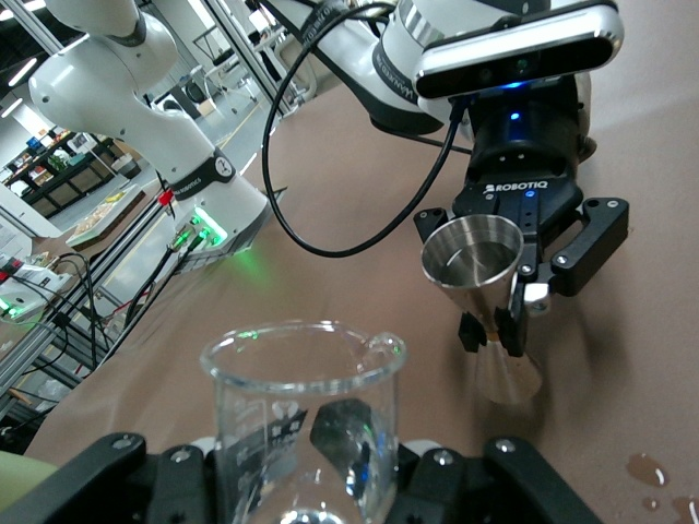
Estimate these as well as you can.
Prompt: For this image, determine the depth of the jigger at <475, 262>. Answer in centimetres.
Response: 23.7 cm

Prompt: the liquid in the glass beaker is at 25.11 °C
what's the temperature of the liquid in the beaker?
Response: the liquid in the beaker is at 25.11 °C.

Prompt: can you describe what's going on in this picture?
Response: a robot arm with a black gripper is holding a metal jigger above a brown-covered table, while a clear glass beaker sits between black gripper fingers in the foreground. another white robot arm with glowing green lights is mounted on the left, and there's a workshop or lab area behind it. a few drops of liquid are on the table at the lower right.

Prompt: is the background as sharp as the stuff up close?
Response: no, it's a bit soft and grainy

Prompt: what's the real distance the jigger at <475, 262> to point <386, 300>
Answer in centimetres.
Response: 23.8 cm

Prompt: Now find how far point <364, 173> is from point <58, 340>. Answer in centimetres.
Response: 112.7 cm

